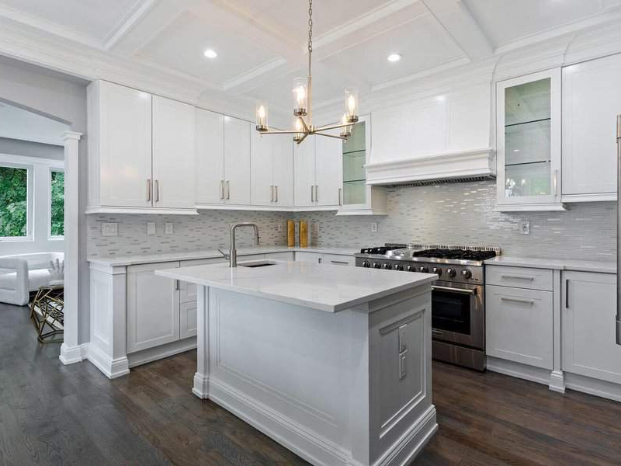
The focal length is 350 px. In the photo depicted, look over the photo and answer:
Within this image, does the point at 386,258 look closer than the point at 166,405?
No

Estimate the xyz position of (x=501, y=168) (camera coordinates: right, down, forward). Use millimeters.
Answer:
(1710, -575, 3135)

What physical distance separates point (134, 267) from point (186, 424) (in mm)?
1466

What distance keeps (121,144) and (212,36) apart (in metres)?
1.29

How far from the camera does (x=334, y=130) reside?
14.9 feet

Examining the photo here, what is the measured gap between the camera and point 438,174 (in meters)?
3.38

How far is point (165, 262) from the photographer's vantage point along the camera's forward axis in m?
3.27

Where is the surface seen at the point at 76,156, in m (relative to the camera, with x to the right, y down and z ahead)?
(-2.12, -0.69, 3.20)

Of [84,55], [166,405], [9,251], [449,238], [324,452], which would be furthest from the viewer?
[9,251]

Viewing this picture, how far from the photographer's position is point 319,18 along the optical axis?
8.33 feet

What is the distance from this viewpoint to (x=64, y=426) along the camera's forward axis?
7.28 feet

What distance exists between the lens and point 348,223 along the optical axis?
4667 mm

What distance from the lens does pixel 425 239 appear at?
3.90 meters

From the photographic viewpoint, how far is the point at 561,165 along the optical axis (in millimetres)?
2828

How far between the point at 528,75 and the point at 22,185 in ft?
26.2

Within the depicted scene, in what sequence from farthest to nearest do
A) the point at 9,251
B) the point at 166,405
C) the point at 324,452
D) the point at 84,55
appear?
the point at 9,251 → the point at 84,55 → the point at 166,405 → the point at 324,452

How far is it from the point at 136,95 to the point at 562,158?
12.4 ft

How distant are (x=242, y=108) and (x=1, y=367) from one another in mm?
3453

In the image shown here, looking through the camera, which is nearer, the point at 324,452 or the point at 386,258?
the point at 324,452

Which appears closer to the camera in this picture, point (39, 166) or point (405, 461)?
point (405, 461)

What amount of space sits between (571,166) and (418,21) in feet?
5.45

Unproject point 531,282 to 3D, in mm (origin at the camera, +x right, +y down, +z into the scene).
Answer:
(1734, 387, 2742)

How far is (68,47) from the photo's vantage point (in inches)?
113
